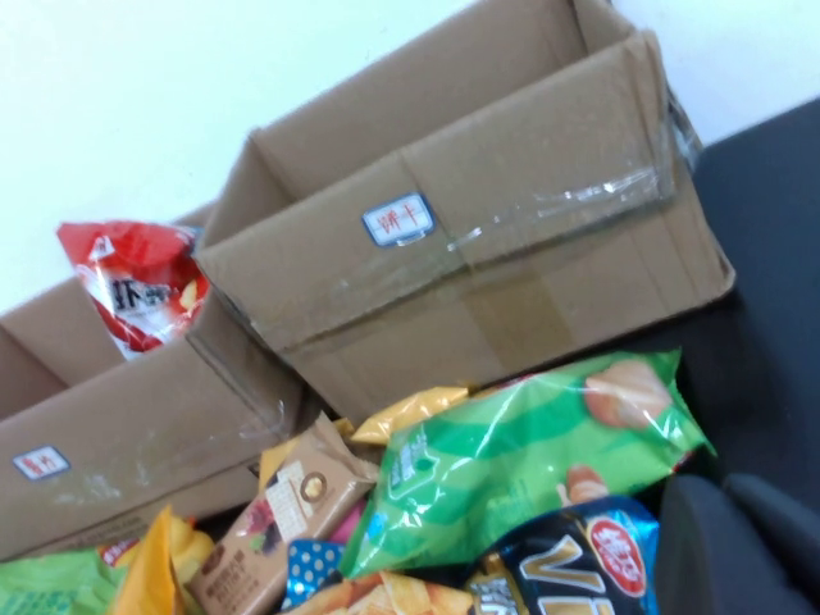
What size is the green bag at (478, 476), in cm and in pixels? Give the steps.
Actual size ≈ 17.2 cm
Endpoints: (357, 528), (678, 393)
Size in the image = sqrt((678 - 357)^2 + (528 - 393)^2) = 348 px
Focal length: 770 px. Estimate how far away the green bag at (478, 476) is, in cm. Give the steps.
Depth = focal length * actual size / size in the image = 770 * 17.2 / 348 = 38.1 cm
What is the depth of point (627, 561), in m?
0.331
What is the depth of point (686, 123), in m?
0.407
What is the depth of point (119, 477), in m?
0.548
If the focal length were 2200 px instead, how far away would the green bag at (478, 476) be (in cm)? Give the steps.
Depth = focal length * actual size / size in the image = 2200 * 17.2 / 348 = 108.7 cm
